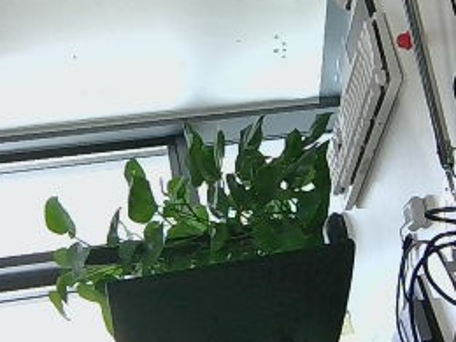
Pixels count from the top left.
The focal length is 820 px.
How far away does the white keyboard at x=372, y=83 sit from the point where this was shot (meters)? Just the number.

1.229

